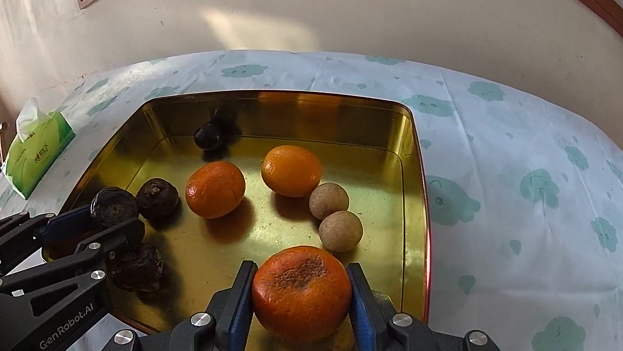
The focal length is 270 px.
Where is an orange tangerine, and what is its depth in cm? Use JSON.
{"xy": [301, 291], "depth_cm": 9.2}
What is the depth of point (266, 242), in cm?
16.9
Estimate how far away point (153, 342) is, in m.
0.066
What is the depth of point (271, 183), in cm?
17.5
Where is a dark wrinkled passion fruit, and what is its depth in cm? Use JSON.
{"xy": [113, 205], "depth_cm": 14.6}
